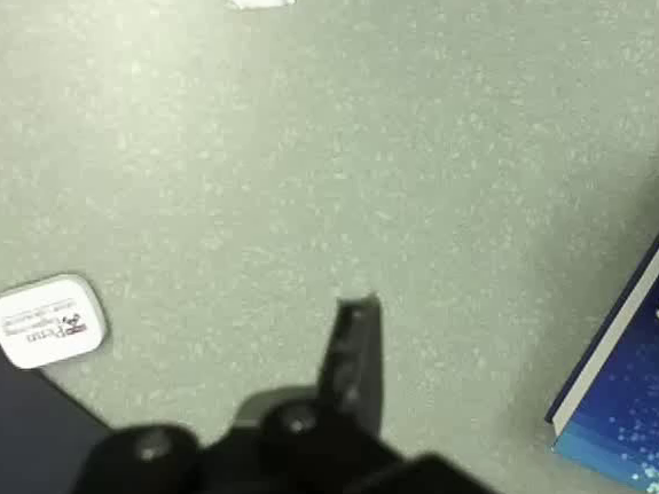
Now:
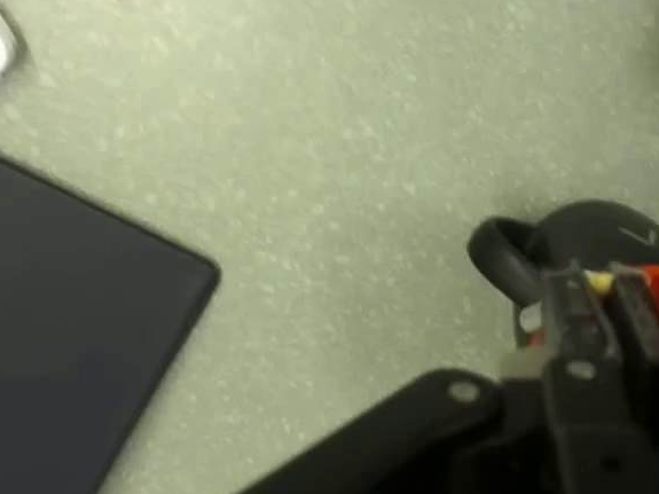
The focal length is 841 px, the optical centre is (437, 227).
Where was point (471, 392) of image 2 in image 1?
on the gripper
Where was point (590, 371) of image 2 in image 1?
on the gripper
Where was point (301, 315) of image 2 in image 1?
out of view
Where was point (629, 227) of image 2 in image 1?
out of view
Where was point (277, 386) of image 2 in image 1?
out of view
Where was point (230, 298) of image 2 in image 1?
out of view
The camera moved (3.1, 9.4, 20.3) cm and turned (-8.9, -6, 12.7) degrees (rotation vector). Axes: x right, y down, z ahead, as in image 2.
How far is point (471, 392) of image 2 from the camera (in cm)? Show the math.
In image 1: it moves with the camera, so can't triangulate
Depth by eye ≈ 12.0 cm
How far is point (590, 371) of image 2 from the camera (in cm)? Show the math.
In image 1: it moves with the camera, so can't triangulate
Depth by eye ≈ 12.7 cm
